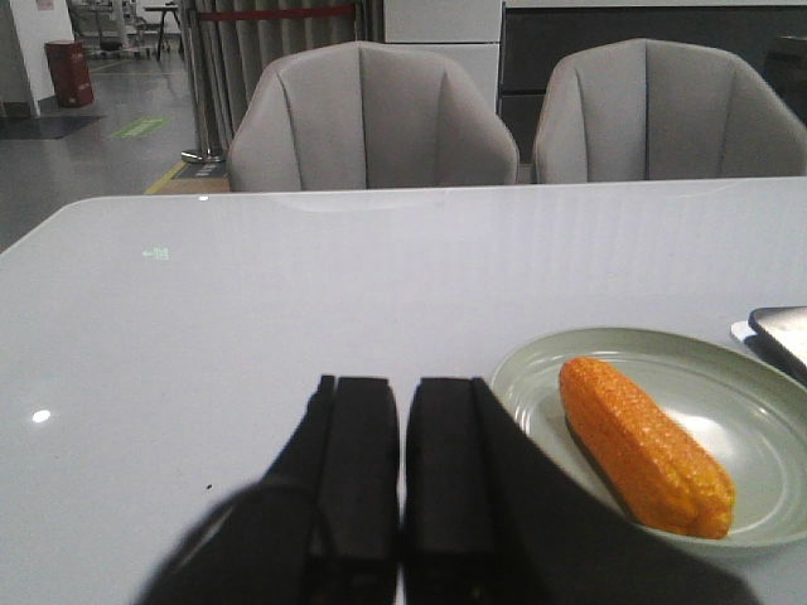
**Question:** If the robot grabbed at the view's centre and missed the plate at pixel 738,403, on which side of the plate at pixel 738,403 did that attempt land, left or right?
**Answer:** Left

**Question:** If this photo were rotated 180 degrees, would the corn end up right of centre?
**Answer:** No

